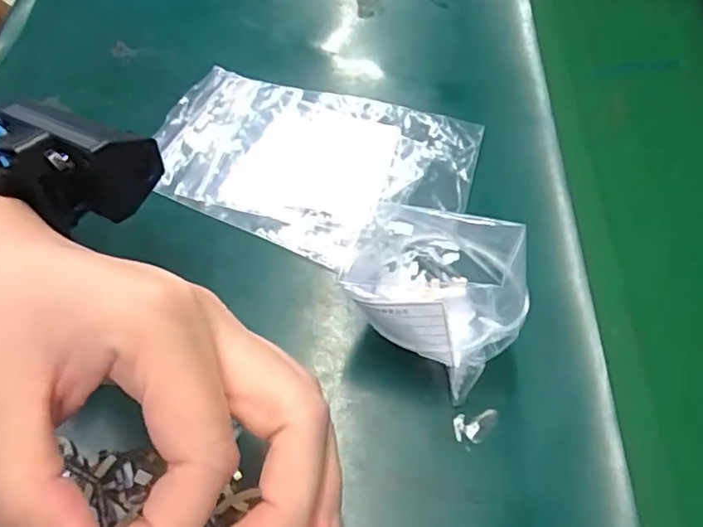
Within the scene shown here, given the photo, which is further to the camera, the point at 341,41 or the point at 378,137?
the point at 341,41

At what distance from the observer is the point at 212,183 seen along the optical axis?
32.1 centimetres

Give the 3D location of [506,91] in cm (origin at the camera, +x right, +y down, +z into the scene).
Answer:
(9.2, -10.2, 36.1)

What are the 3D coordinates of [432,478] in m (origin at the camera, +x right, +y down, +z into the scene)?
(0.033, 0.089, 0.249)

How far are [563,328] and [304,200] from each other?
0.14m

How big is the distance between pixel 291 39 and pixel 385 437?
0.27m

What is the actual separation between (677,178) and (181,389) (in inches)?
13.64

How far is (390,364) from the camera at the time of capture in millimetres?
276

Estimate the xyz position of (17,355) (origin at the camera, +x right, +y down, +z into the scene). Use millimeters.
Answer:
(-88, 24, 152)

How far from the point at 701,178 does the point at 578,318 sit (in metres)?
0.16

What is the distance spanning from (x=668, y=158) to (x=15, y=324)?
0.38 metres

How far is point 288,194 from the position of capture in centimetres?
31.9

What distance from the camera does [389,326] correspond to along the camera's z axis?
242mm

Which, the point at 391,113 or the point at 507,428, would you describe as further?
the point at 391,113

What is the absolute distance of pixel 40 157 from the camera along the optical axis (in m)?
0.21

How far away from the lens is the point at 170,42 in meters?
0.40

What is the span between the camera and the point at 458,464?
25.0 cm

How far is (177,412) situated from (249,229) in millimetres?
175

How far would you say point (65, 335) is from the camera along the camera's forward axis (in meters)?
0.15

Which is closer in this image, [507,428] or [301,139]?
[507,428]

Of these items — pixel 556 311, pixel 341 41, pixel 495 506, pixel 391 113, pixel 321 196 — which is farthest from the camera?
pixel 341 41

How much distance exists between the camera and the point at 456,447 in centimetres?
25.4

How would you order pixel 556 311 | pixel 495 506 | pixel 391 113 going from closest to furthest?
pixel 495 506 < pixel 556 311 < pixel 391 113
